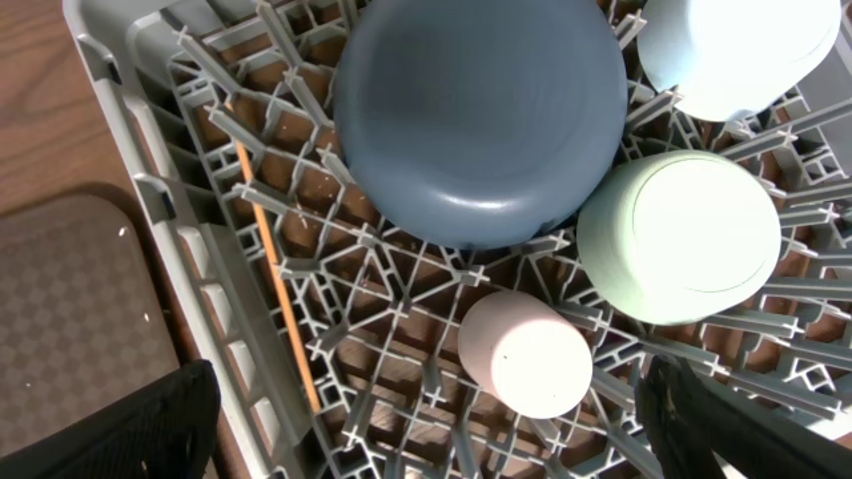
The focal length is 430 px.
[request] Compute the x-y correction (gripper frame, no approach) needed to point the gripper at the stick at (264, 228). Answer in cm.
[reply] Left: 11.8cm, down: 5.5cm.
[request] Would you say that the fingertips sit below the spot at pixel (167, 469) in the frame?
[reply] No.
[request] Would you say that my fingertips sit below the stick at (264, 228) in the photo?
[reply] Yes.
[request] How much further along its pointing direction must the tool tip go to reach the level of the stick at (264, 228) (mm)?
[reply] About 221mm.
